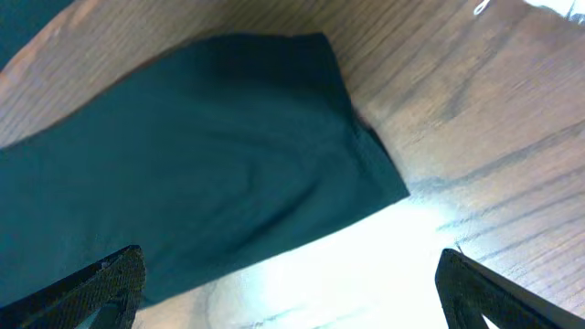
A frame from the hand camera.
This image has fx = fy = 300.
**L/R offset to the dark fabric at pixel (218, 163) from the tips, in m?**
0.05 m to the left.

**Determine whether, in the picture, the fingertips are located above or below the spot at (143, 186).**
Below.

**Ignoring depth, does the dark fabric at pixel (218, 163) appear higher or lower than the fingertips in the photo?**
Higher.

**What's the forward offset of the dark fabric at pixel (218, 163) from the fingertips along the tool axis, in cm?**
10 cm.

